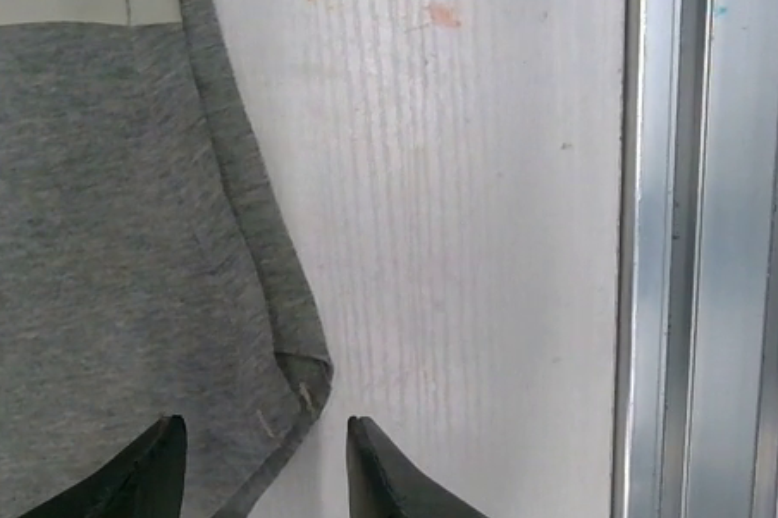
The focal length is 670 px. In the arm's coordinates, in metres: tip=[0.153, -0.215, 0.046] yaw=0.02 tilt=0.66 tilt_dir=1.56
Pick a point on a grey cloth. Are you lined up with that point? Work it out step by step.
Grey cloth: pixel (16, 243)
Where the gripper would land if lowered straight down: (270, 379)
Gap right in the picture ~ -0.065 m
Gap up in the picture ~ 0.037 m
Picture right, in the arm's axes = (cos(yaw), sin(yaw)) = (cos(0.02), sin(0.02)) = (1.000, 0.020)
Picture up, in the arm's axes = (-sin(yaw), cos(yaw)) = (-0.020, 1.000)
Move = gap right * picture right + gap up * picture up = -0.065 * (1.000, 0.020) + 0.037 * (-0.020, 1.000) = (-0.066, 0.036) m
Goal = tip + move = (0.153, -0.215) + (-0.066, 0.036) = (0.087, -0.179) m
Length of the move = sqrt((-0.066)**2 + 0.036**2) = 0.075 m
Lined up (within 0.02 m)? 0.075 >= 0.02, so no
